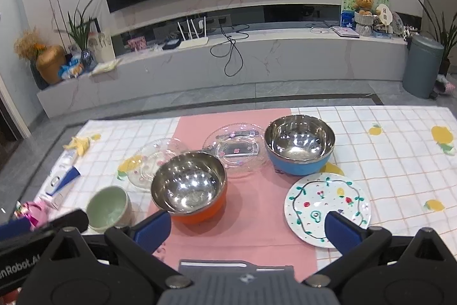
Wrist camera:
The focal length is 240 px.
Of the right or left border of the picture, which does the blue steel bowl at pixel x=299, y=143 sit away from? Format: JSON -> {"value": "left"}
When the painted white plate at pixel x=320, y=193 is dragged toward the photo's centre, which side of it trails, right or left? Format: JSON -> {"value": "right"}
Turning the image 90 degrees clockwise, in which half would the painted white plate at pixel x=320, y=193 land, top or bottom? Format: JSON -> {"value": "bottom"}
